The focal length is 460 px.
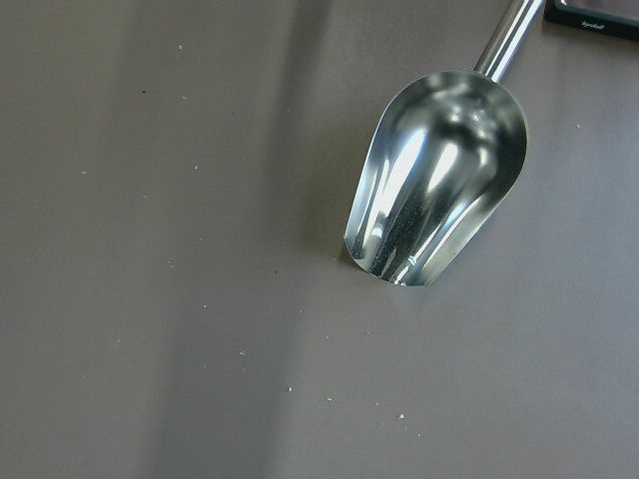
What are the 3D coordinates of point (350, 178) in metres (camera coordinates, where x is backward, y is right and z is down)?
(-0.339, 0.022, -0.044)

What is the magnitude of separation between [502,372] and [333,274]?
0.453 ft

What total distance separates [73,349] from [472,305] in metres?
0.290

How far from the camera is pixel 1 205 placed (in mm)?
343

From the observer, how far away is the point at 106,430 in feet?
1.084

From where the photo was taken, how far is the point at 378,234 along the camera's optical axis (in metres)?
0.317

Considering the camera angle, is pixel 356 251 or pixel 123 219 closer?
pixel 356 251

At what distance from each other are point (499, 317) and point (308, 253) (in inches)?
5.69

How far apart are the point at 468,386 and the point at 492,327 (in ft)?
0.148

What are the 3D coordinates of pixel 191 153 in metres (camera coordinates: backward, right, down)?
(-0.342, -0.096, -0.063)

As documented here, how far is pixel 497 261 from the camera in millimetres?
332

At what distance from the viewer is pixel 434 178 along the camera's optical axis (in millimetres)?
312

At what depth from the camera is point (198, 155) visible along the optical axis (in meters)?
0.342

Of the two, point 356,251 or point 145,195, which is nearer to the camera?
point 356,251

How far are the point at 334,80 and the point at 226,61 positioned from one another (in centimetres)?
8.3

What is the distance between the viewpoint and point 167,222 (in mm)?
339

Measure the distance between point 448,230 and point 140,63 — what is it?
258mm

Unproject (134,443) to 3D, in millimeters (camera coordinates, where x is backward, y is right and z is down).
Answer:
(-330, -133, 147)

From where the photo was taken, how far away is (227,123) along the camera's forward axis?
34.3cm

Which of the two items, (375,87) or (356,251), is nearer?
(356,251)

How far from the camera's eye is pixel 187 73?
34.6 cm
